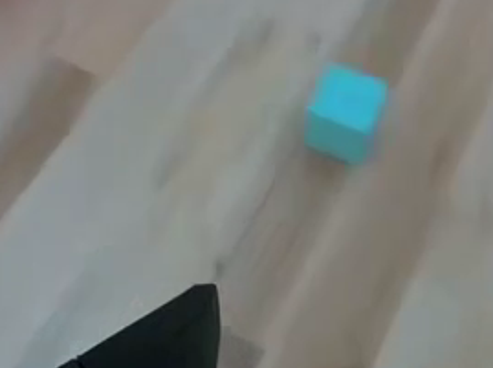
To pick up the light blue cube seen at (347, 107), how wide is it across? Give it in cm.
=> 3.1 centimetres
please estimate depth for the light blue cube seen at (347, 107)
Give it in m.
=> 0.266 metres
